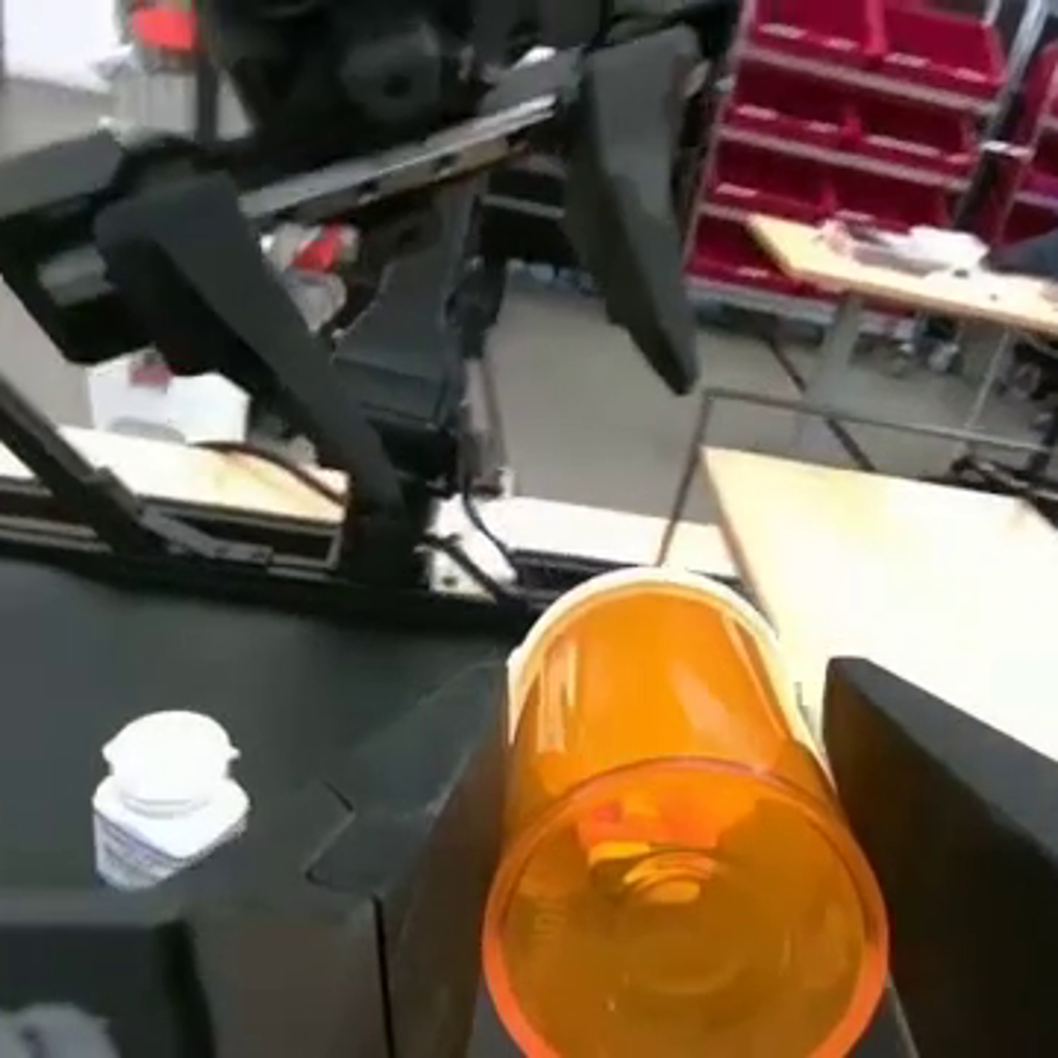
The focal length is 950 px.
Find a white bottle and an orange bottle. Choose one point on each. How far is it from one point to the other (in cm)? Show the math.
White bottle: at (171, 797), depth ≈ 33.2 cm
Orange bottle: at (689, 924), depth ≈ 9.1 cm
Gap in the image plane ≈ 16.2 cm
Depth gap = 33.2 − 9.1 = 24.1 cm
Distance = √(gap in the image plane² + depth gap²) = √(16.2² + 24.1²) = 29.0 cm
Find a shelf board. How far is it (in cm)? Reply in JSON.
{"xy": [765, 57], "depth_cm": 389.5}
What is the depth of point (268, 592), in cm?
56.0
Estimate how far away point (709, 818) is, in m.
0.089
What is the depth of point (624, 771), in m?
0.090
